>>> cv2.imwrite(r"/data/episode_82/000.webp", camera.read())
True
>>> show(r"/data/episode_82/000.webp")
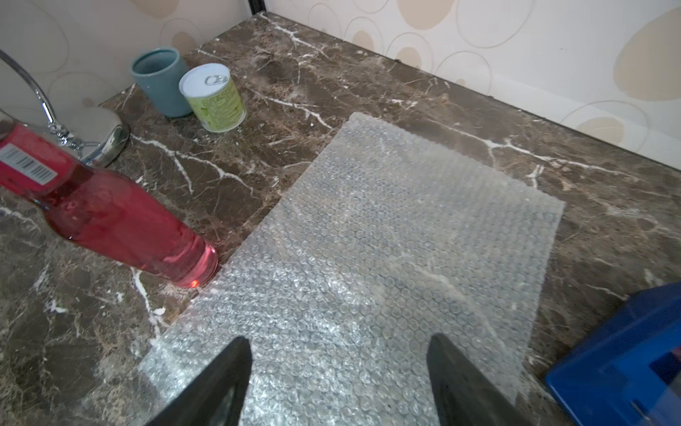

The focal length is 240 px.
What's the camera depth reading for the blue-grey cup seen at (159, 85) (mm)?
355
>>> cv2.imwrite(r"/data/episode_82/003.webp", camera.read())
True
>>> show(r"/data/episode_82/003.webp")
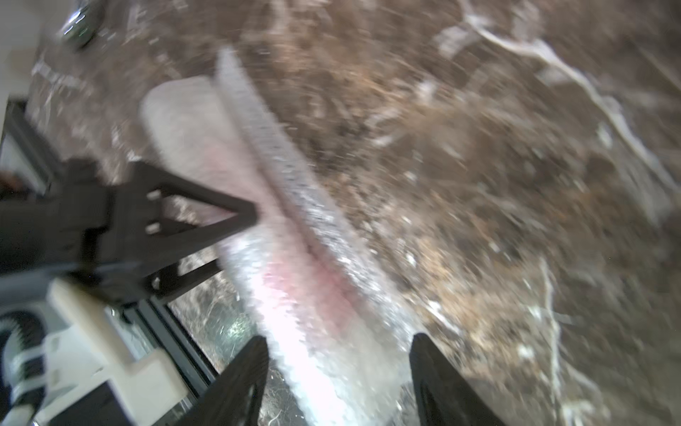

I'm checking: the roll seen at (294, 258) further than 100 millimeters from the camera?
Yes.
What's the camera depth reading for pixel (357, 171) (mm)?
198
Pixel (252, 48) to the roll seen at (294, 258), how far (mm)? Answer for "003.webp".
193
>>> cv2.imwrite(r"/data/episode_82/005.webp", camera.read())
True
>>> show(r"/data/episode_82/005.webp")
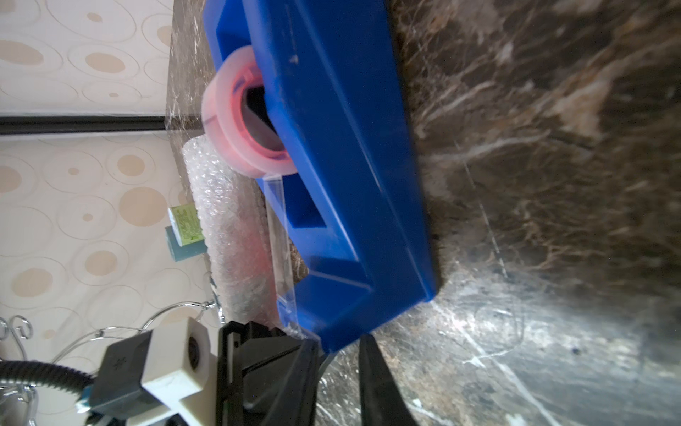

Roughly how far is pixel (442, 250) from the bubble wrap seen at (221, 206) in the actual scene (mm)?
209
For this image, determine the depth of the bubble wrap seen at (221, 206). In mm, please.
239
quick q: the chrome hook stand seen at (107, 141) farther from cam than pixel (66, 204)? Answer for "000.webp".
Yes.
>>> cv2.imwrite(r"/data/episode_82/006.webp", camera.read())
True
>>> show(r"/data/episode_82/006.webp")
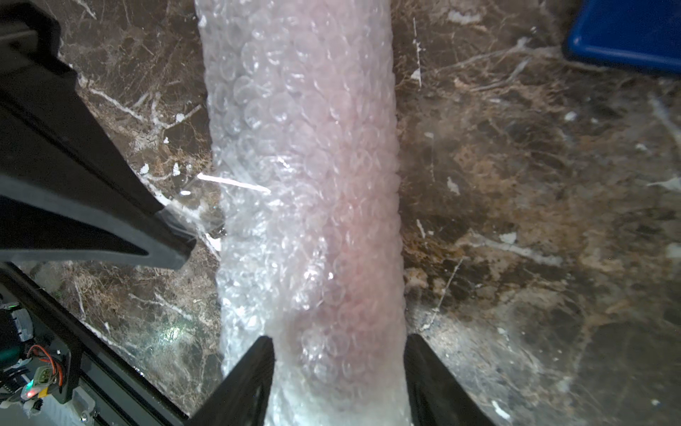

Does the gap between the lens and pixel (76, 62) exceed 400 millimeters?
No.
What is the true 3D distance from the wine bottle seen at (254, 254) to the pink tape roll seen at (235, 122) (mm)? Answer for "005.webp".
187
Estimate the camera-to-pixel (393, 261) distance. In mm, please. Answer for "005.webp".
101
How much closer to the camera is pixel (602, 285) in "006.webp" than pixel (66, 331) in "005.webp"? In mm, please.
441
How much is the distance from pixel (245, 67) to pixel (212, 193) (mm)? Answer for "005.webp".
181
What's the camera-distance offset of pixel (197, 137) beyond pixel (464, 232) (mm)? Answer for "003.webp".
26
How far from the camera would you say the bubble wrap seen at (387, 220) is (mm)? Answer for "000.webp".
299
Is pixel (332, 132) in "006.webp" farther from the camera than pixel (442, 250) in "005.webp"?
No.
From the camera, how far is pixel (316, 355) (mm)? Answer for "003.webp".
162
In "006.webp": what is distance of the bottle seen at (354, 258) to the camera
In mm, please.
89
